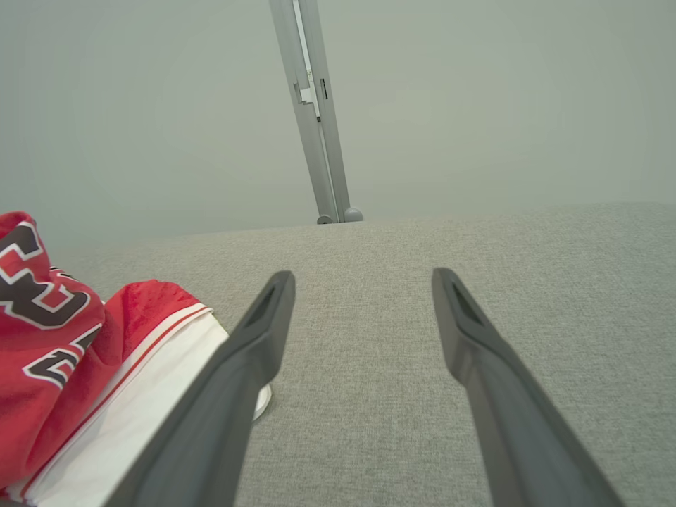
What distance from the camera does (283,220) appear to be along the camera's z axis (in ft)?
2.567

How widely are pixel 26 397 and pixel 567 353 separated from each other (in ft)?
1.059

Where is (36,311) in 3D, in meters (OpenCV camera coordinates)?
(-0.189, 0.037, 0.220)

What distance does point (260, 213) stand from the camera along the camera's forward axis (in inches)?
30.80

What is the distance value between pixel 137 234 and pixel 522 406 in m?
0.971

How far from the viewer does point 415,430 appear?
191 mm

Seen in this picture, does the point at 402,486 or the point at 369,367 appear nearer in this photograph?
the point at 402,486

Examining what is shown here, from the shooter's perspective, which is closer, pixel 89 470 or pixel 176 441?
pixel 176 441

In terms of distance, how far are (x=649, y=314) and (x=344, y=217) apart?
23.00 inches

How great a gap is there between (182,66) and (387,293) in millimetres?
609

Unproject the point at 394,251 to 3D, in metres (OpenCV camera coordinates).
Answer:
(0.058, -0.002, 0.349)

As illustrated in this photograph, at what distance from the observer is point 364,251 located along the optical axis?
0.360 metres

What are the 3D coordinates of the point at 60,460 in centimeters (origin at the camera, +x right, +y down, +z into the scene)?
(-17.3, 12.9, 21.6)

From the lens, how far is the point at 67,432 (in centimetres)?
22.1

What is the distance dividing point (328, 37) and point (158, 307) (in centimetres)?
52.1

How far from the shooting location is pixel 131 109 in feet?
2.306

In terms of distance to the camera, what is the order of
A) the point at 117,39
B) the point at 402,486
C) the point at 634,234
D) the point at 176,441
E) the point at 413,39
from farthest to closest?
the point at 117,39, the point at 413,39, the point at 634,234, the point at 402,486, the point at 176,441

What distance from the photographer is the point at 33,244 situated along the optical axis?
0.217 metres

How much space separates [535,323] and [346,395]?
14.0 centimetres

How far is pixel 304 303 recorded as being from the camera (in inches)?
11.75

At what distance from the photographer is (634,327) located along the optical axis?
222 millimetres

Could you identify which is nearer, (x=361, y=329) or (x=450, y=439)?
(x=450, y=439)

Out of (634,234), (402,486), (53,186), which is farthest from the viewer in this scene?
(53,186)
